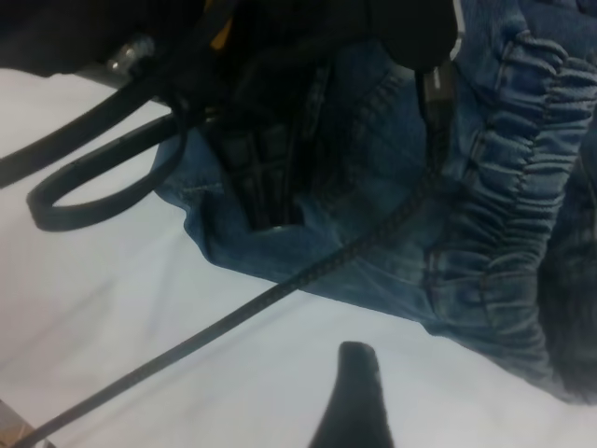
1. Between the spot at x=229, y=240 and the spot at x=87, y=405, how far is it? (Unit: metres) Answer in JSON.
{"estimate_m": 0.179}
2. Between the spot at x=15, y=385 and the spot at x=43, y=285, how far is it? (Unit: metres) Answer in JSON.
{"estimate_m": 0.086}
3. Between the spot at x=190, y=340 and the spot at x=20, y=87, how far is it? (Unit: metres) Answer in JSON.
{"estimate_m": 0.233}
